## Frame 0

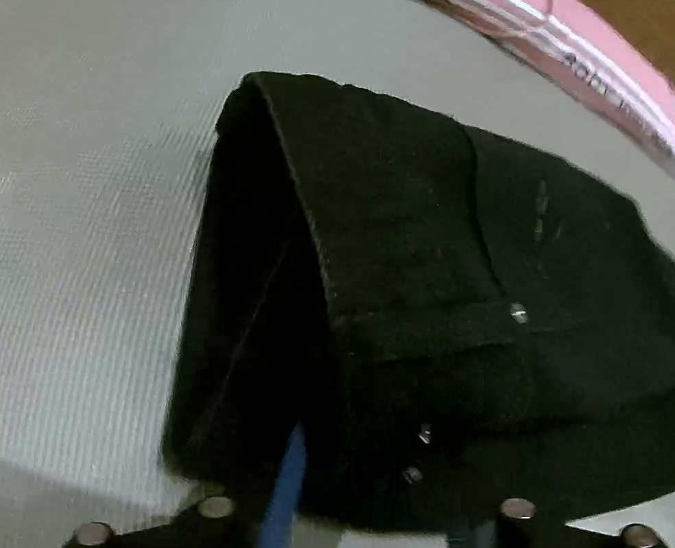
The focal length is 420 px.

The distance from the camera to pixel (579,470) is 15.7cm.
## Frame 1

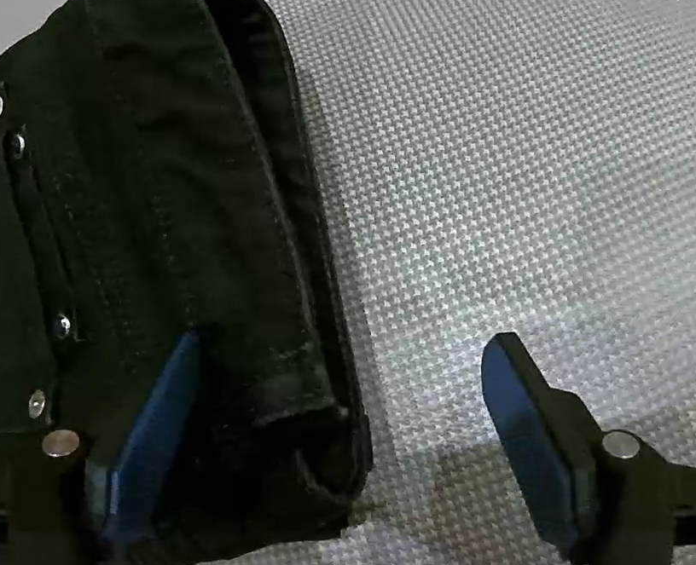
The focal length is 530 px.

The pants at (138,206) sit 13.1cm from the camera.
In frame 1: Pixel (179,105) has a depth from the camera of 12.4cm.
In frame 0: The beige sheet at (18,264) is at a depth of 13.8cm.
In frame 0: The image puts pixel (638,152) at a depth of 49.2cm.
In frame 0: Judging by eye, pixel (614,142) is 45.7cm from the camera.
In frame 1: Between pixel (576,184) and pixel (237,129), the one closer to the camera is pixel (237,129).
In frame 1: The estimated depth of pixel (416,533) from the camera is 13.1cm.
